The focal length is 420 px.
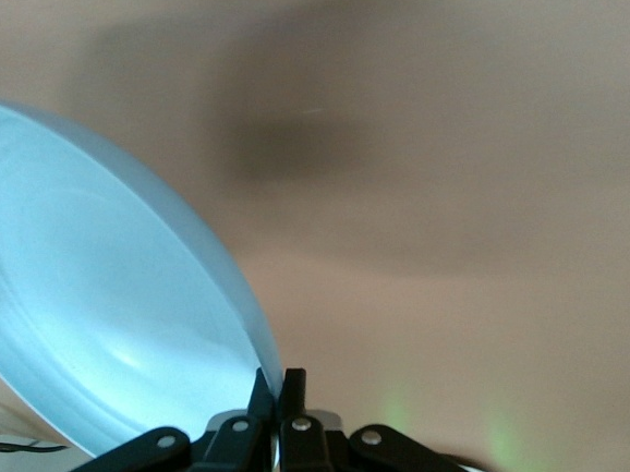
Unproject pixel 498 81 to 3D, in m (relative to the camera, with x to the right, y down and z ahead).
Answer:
(0.105, -0.088, 0.240)

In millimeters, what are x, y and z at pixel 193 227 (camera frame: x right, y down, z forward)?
(-39, -3, 134)

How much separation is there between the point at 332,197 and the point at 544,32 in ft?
0.542

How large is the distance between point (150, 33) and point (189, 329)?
0.620ft

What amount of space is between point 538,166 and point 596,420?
1.091ft

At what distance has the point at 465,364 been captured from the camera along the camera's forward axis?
1.389ft

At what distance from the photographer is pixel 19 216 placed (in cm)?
18.3

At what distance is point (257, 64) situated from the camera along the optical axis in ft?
0.859

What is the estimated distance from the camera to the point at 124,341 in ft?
0.705

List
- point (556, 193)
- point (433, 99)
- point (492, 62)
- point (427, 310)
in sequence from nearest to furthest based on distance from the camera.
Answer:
1. point (492, 62)
2. point (433, 99)
3. point (556, 193)
4. point (427, 310)

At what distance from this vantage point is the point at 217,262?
0.444 ft

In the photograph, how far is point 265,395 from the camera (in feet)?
0.449

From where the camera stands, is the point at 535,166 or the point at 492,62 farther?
the point at 535,166

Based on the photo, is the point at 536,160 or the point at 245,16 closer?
the point at 245,16

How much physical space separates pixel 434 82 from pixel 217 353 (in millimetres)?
192

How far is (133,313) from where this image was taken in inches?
7.95

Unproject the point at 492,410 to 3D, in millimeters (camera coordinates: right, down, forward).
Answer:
(198, 195, 471)

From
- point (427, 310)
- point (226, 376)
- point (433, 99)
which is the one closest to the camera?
point (226, 376)

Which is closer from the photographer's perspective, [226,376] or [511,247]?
[226,376]

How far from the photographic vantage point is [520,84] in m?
0.238

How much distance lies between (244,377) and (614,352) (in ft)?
1.133

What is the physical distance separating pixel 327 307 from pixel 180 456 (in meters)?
0.306

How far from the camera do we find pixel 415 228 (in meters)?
0.321
